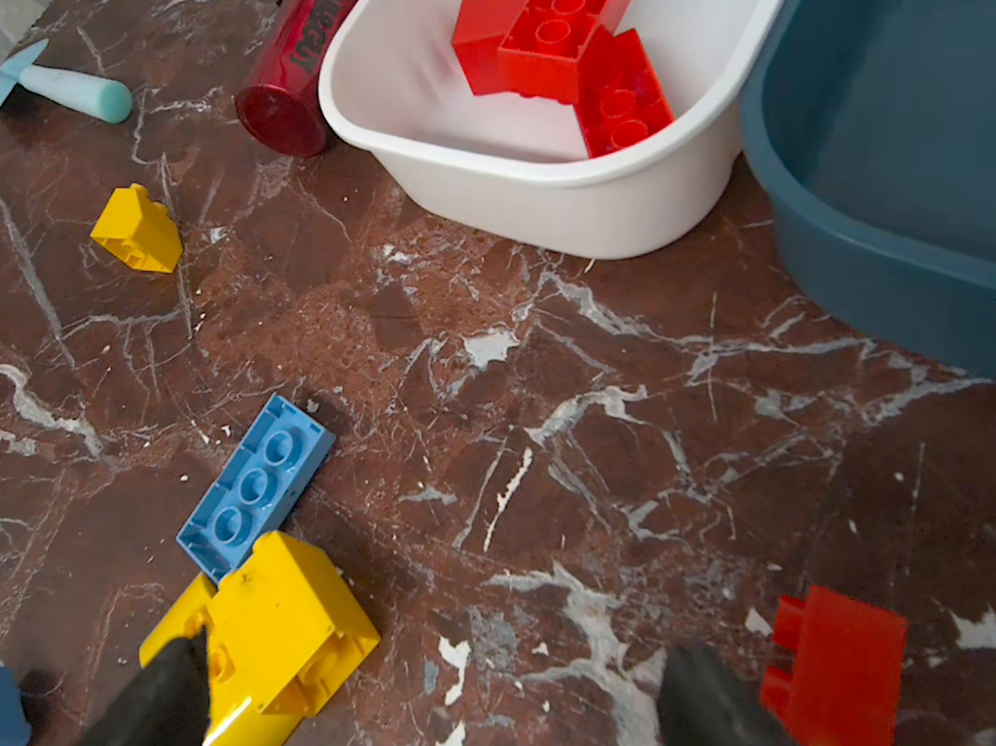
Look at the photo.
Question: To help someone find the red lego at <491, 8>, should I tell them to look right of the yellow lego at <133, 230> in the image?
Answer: yes

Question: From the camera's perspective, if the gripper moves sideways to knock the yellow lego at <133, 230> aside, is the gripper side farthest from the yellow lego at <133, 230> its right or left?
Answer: right

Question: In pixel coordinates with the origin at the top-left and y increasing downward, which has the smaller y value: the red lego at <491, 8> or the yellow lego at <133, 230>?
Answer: the red lego

